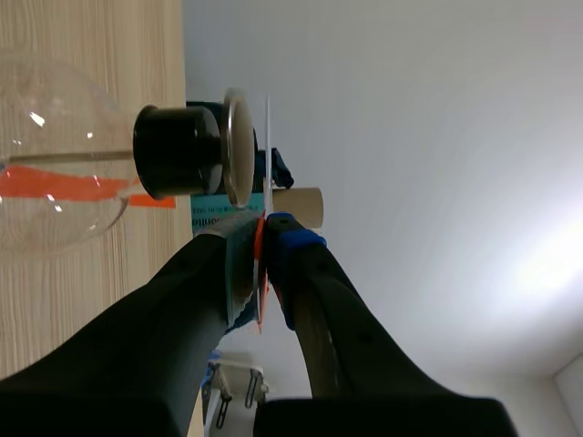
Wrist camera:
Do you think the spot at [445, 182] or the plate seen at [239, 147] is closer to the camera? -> The plate seen at [239, 147].
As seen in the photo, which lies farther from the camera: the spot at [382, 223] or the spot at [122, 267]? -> The spot at [382, 223].
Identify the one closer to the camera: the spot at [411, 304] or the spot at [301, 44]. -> The spot at [301, 44].
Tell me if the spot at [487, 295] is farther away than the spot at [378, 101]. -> Yep.
